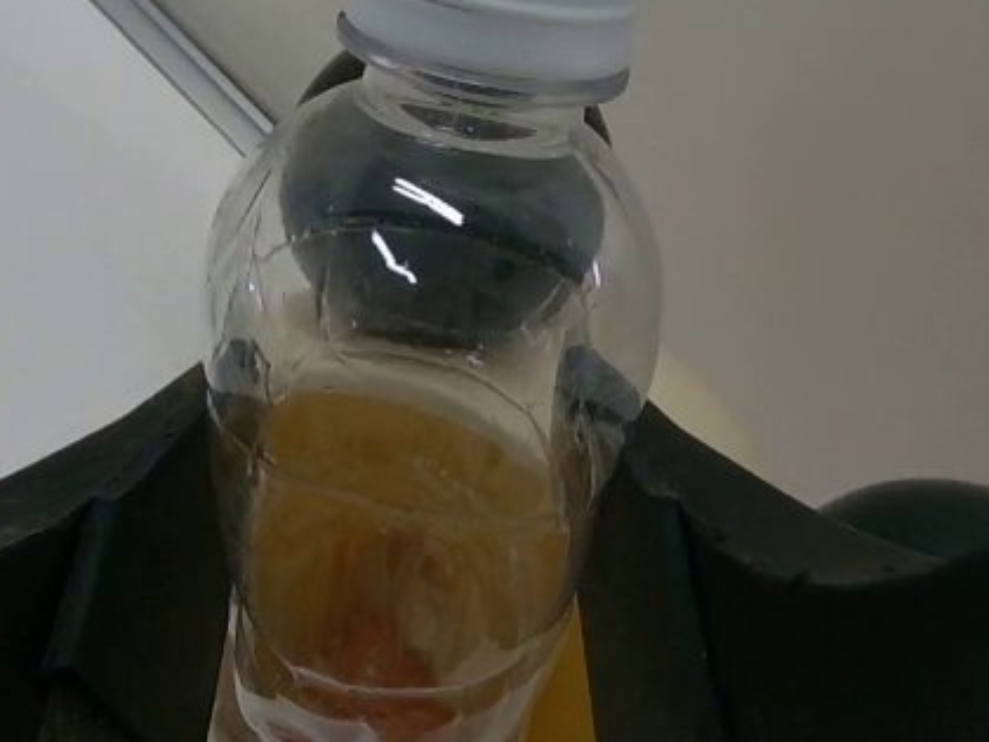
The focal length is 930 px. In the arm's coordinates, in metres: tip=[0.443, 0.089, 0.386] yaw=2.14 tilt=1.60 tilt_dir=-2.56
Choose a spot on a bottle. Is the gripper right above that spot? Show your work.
Bottle: pixel (415, 441)
Where the gripper would land: (408, 366)
Gap right in the picture ≈ -0.007 m
Gap up in the picture ≈ -0.028 m
Picture right, in the arm's axes = (cos(yaw), sin(yaw)) = (cos(2.14), sin(2.14)) = (-0.539, 0.842)
Picture up, in the arm's axes = (-sin(yaw), cos(yaw)) = (-0.842, -0.539)
Move = gap right × picture right + gap up × picture up = -0.007 × (-0.539, 0.842) + (-0.028) × (-0.842, -0.539) = (0.027, 0.009) m
New position = tip + move = (0.443, 0.089) + (0.027, 0.009) = (0.470, 0.098) m
Length of the move = √(0.027² + 0.009²) = 0.028 m
Lined up (within 0.02 m)? 0.028 ≥ 0.02, so no
